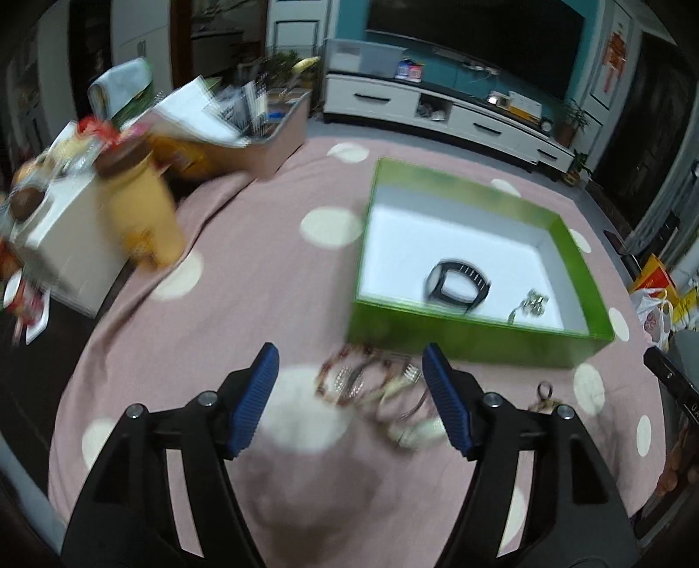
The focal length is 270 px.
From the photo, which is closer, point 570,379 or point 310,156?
point 570,379

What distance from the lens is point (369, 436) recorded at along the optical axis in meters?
0.176

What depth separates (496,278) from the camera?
29.1 centimetres

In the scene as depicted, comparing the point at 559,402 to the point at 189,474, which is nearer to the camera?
the point at 189,474

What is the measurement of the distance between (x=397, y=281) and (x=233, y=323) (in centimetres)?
16.3

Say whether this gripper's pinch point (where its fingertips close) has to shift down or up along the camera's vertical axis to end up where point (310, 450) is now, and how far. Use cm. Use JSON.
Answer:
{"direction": "down", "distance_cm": 9.1}

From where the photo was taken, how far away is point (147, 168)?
0.593ft

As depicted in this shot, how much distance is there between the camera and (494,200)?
0.995ft

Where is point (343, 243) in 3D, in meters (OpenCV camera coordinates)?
(-0.007, -0.038, 0.297)

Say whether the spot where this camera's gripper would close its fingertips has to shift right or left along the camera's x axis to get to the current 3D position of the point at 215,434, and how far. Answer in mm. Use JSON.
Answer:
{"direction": "left", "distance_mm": 37}

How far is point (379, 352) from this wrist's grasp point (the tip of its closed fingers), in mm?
97

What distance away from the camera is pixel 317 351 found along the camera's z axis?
21.5 centimetres

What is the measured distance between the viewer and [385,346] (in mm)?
214

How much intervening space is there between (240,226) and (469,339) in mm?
268

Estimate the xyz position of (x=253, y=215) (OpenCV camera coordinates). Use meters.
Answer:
(-0.119, -0.076, 0.310)

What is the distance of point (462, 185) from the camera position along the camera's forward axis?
0.975 feet

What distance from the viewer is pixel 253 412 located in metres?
0.078

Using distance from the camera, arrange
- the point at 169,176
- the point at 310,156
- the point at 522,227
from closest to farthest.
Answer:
the point at 169,176 → the point at 522,227 → the point at 310,156

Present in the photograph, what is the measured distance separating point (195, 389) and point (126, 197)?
17.9 centimetres

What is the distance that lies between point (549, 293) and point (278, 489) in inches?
14.75

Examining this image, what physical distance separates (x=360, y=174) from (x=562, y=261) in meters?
0.324

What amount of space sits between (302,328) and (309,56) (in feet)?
6.629

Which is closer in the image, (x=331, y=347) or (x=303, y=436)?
(x=303, y=436)

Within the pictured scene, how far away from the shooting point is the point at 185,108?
0.283 metres

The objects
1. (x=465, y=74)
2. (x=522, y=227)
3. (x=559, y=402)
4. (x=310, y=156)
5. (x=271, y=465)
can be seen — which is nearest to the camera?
(x=271, y=465)

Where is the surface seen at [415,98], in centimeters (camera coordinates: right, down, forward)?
(42.3, -114.5, 141.4)

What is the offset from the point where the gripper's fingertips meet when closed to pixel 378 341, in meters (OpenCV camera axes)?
(0.023, 0.016, 0.078)
